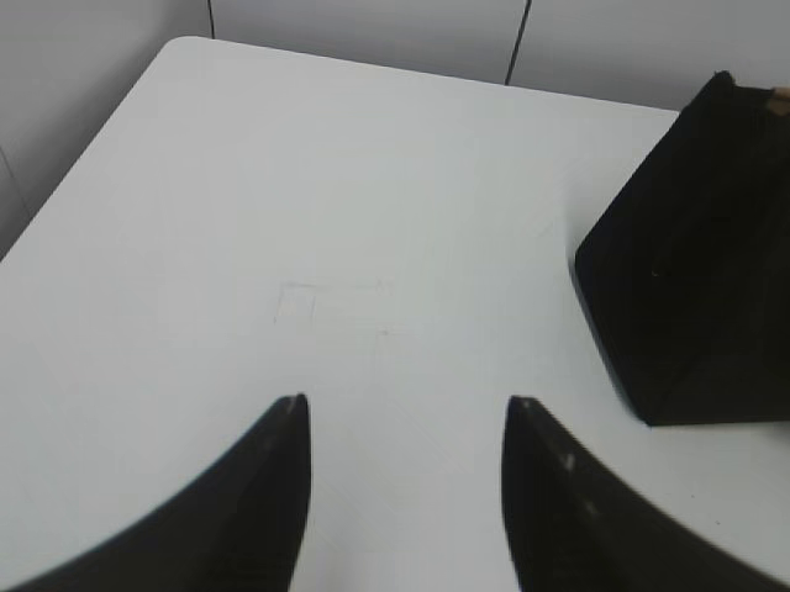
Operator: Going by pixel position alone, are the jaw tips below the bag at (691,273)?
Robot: yes
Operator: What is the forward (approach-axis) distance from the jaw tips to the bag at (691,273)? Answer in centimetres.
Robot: about 21.3cm
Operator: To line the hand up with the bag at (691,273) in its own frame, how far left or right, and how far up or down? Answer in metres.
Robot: 0.156m right; 0.041m down
